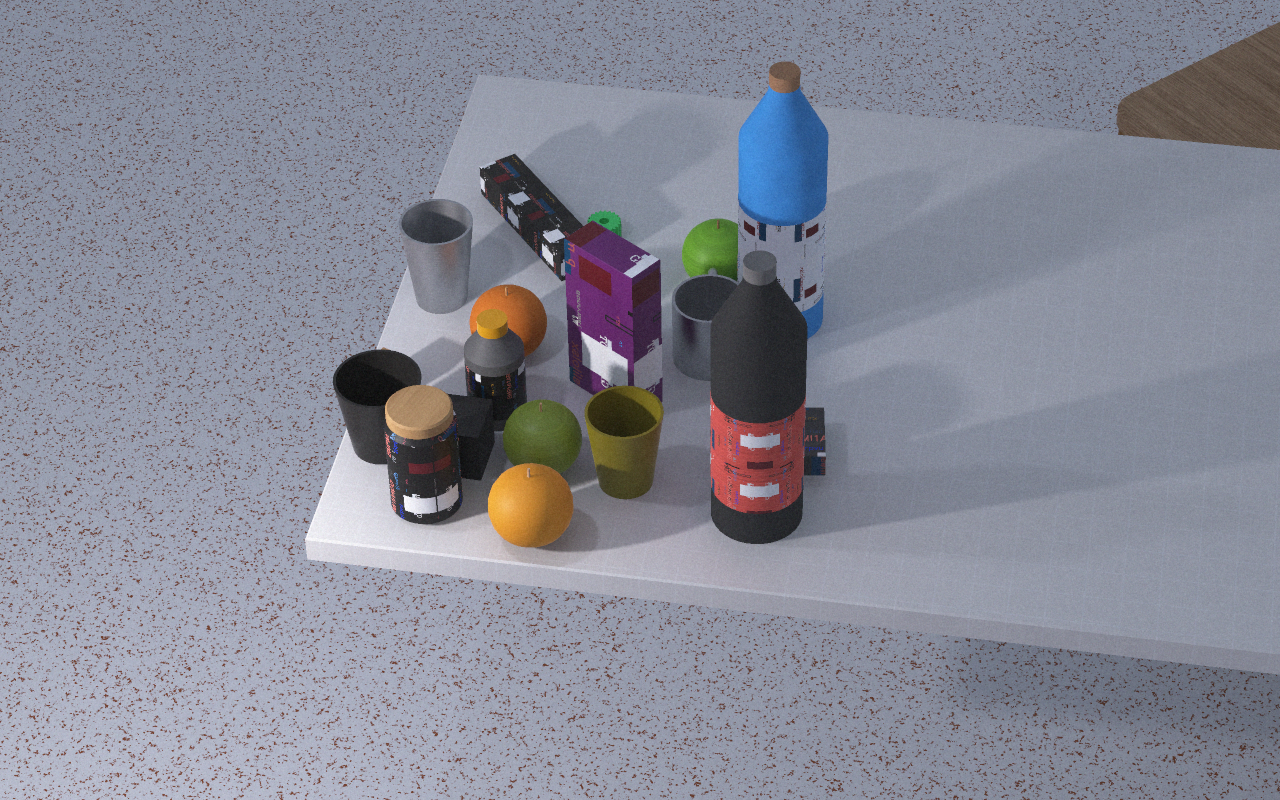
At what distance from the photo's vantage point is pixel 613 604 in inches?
145.71

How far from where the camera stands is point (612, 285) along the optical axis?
2.919 m

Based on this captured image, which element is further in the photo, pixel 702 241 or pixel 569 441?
pixel 702 241

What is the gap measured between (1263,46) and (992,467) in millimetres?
1037

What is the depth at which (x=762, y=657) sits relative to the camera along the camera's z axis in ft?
11.914

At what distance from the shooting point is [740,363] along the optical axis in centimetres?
273.6

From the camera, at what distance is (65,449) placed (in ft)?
12.876

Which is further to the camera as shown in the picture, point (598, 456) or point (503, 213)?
point (503, 213)

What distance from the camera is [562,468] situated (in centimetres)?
293.0

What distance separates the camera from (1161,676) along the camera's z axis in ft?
11.804

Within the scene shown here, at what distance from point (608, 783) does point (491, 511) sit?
0.723 m

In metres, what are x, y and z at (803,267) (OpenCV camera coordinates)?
(0.163, -0.132, 3.035)

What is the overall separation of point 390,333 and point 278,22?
162.1 cm

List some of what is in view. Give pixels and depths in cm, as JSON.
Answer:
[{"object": "cup", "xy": [624, 439], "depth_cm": 286.4}]

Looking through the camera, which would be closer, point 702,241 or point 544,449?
point 544,449

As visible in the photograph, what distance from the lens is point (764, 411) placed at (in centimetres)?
277.0

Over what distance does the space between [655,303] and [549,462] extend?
186 millimetres

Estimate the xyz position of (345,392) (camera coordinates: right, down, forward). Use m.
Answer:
(-0.287, -0.007, 2.966)
